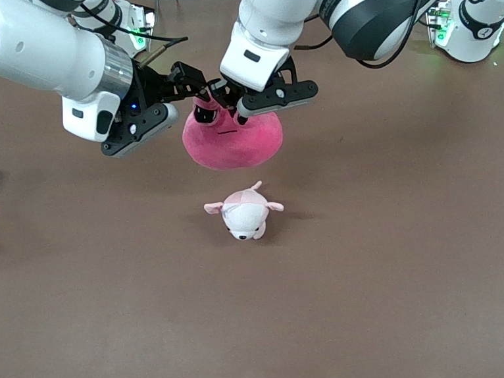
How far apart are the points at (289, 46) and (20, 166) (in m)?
0.962
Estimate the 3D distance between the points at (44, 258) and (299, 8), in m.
0.939
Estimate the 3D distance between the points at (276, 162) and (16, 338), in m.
0.760
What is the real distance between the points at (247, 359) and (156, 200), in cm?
46.8
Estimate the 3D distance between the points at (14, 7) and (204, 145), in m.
0.426
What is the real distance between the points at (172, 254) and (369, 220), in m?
0.508
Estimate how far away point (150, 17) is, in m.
1.351
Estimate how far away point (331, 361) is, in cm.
99.6
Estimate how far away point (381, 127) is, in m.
1.211
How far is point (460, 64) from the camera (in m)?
1.278
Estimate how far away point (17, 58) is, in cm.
43.4
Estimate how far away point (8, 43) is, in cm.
42.0
